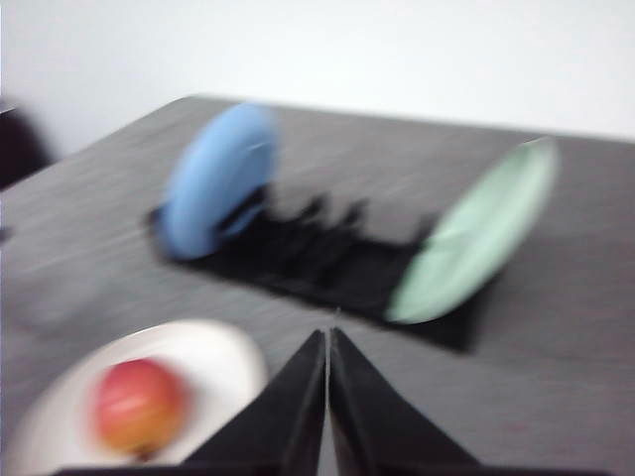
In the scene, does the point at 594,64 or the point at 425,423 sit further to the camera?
the point at 594,64

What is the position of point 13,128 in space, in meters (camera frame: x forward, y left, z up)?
(1.561, 1.086, 0.377)

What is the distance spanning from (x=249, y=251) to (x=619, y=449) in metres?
0.426

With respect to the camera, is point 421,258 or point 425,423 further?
point 421,258

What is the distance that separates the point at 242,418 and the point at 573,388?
0.398 meters

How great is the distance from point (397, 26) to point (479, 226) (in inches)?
18.14

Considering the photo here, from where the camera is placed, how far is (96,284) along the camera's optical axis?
1.904 ft

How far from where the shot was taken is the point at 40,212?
0.742m

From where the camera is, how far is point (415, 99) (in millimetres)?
827

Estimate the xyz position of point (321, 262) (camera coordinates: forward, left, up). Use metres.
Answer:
(0.498, 0.005, -0.028)

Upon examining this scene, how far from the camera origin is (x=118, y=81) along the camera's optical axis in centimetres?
121.4

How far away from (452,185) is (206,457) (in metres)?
0.630

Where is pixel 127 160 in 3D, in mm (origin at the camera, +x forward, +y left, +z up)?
(859, 379, 146)

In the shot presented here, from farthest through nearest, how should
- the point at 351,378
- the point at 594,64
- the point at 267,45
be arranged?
the point at 267,45 → the point at 594,64 → the point at 351,378

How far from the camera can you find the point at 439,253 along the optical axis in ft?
1.644

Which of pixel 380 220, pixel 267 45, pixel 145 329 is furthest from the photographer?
pixel 267 45

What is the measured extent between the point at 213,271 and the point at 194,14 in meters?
0.676

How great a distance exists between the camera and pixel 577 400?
38.1cm

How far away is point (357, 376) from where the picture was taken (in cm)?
9.5

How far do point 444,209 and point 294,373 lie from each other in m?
0.549

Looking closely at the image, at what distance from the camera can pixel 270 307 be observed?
1.676 ft

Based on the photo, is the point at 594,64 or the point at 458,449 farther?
the point at 594,64

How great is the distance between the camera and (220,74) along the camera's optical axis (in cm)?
102.4
